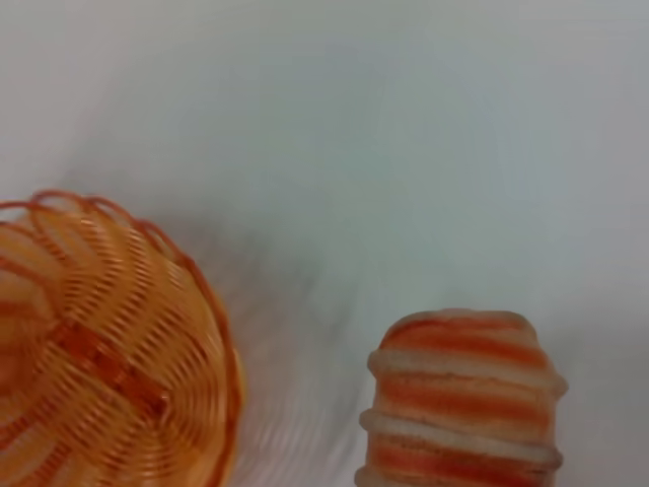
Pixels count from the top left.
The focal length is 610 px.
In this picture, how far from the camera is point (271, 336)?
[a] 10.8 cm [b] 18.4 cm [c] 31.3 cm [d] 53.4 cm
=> [c]
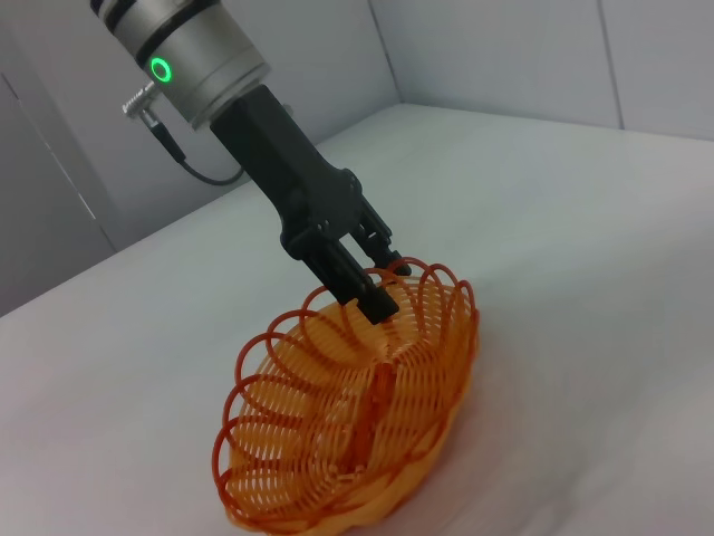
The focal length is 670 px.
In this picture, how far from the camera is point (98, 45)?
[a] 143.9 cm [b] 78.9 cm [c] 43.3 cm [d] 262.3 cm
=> [b]
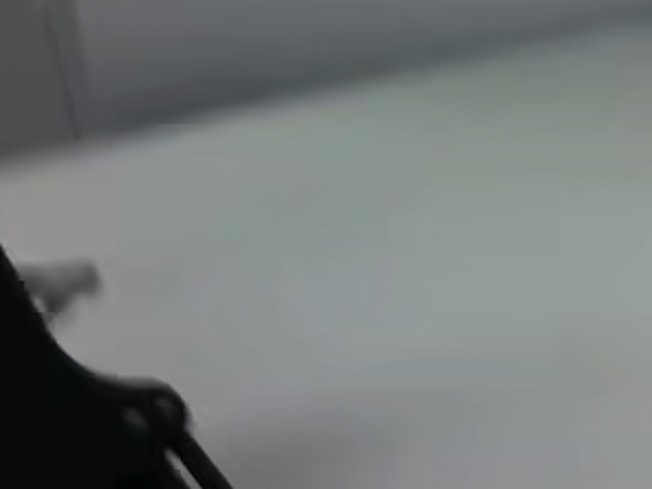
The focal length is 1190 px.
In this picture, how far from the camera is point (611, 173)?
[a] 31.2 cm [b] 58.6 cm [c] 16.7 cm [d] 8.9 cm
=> [b]
